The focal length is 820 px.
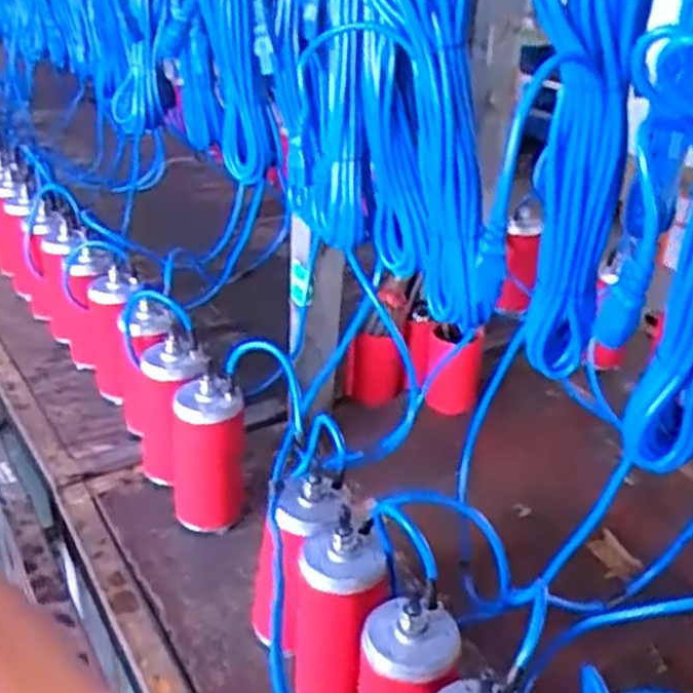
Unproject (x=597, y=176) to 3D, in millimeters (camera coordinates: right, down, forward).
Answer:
(182, -124, 584)

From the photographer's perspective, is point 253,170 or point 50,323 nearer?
point 253,170

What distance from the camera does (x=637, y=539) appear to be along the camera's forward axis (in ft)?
3.356

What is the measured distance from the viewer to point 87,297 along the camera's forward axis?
1.149 metres

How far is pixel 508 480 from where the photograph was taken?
1032 mm

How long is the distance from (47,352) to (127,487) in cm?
36.9

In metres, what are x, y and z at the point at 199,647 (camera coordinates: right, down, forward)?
(-0.145, 0.298, 0.828)

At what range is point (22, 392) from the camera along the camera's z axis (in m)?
1.212

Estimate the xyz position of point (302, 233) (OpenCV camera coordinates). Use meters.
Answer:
(-0.055, -0.142, 1.028)

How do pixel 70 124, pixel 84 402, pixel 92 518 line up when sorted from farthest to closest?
pixel 70 124 → pixel 84 402 → pixel 92 518

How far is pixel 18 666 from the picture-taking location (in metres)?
0.328

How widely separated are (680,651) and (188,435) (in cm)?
61.2

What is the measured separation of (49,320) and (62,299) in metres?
0.041

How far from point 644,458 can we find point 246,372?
23.48 inches

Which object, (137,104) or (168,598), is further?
(137,104)

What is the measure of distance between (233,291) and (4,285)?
0.476 meters

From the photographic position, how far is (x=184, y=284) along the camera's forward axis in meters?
1.217

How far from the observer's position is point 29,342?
1371mm

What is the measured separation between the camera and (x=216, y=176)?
212.8 cm

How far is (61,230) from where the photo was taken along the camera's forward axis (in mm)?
1257

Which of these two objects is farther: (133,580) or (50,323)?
(50,323)

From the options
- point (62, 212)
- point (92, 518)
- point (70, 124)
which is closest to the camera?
point (92, 518)

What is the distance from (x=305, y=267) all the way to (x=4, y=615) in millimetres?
745
